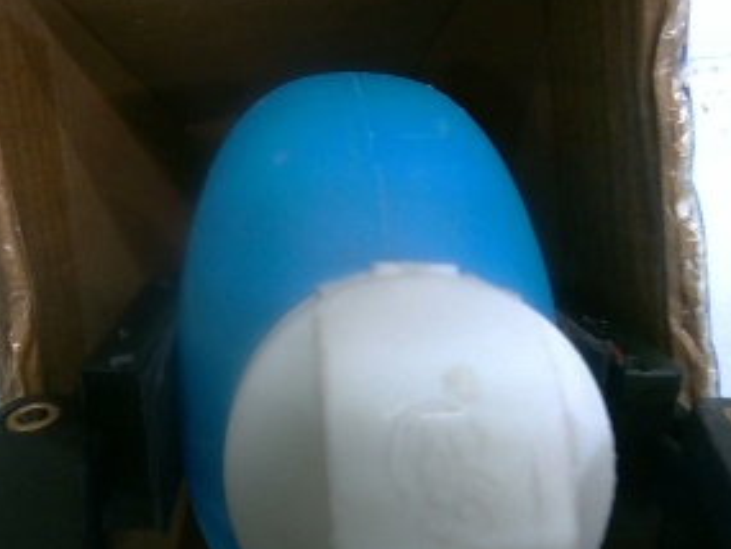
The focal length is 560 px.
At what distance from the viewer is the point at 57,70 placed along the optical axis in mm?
97

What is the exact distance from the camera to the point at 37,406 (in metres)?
0.06

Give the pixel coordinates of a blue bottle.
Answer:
(357, 221)

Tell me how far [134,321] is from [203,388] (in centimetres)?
1.5

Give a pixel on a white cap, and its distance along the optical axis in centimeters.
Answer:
(421, 437), 5.4 centimeters

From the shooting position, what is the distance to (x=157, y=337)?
0.242 ft

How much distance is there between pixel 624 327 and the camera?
82 millimetres

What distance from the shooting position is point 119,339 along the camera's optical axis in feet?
0.23

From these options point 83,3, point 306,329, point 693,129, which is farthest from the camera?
point 693,129

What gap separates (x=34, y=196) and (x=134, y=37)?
58 millimetres

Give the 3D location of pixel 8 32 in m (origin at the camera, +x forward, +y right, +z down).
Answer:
(0.080, -0.056, -0.038)

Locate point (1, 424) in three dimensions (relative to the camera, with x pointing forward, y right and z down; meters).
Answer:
(0.060, -0.042, 0.018)

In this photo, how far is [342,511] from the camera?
5.3 cm

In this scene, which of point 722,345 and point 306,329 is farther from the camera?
point 722,345

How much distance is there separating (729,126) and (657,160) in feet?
0.70

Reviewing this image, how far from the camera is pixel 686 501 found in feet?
0.24

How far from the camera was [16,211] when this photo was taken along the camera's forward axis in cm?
7.6

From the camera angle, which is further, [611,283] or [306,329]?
[611,283]
